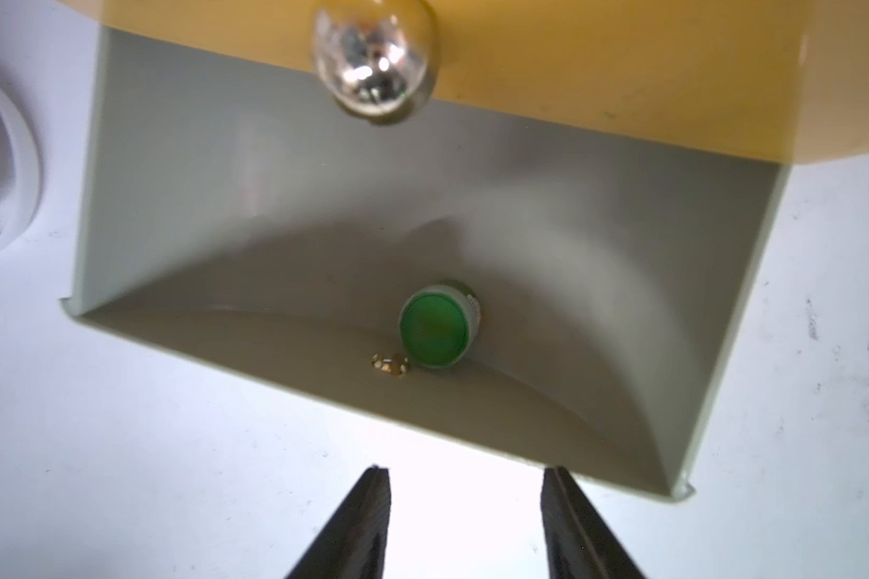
What left/right and up/down correction puts the green paint can dead ahead of the jaws, in cm? Round it. Use a full sentence. To center the green paint can on the tool axis, the gripper moves 1 cm left and 1 cm up.
How much more must the gripper move forward for its fingers to be level with the green paint can, in cm? Round it. Use a full sentence. Along the gripper's pointing direction, the green paint can lies ahead of the fingertips by 7 cm.
